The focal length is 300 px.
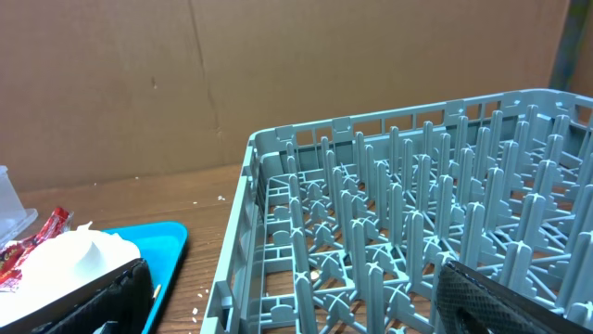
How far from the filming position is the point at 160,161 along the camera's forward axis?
25.66 inches

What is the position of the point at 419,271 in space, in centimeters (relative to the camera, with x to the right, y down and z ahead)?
(11.9, 10.0, 28.5)

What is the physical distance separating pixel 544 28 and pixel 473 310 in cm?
68.3

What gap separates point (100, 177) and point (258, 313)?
571mm

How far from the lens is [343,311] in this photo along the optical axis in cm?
25.7

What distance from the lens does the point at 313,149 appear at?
514mm

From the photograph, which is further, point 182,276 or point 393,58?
point 393,58

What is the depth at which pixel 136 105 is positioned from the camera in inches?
23.43

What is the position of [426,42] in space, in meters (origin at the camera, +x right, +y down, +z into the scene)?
(0.244, -0.227, 0.550)

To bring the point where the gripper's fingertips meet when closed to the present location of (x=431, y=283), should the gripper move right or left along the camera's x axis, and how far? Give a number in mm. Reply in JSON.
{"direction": "right", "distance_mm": 133}

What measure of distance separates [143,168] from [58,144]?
178 millimetres

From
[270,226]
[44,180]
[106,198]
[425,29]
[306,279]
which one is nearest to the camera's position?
[306,279]

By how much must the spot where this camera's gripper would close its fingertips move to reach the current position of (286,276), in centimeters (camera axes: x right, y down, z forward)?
(-0.8, 9.1, 24.7)

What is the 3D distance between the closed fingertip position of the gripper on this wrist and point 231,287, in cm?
14.7

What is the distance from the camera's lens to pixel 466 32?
1.782 feet

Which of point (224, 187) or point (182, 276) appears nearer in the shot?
point (182, 276)

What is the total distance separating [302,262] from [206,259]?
164mm

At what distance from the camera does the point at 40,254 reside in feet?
0.974

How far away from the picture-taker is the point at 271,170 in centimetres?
51.5

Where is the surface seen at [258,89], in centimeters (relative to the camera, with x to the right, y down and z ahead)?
(-6.8, -14.8, 58.4)

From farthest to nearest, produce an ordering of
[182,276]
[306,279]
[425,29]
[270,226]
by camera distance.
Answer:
[425,29]
[270,226]
[182,276]
[306,279]

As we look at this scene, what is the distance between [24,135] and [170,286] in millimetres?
539

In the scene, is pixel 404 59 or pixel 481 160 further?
pixel 404 59

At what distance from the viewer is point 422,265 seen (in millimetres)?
285

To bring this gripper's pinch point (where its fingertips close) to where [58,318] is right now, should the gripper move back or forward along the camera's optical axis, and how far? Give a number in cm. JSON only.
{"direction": "back", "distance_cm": 3.5}

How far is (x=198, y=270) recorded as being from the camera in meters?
0.370

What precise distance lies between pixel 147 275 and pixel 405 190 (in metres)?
0.397
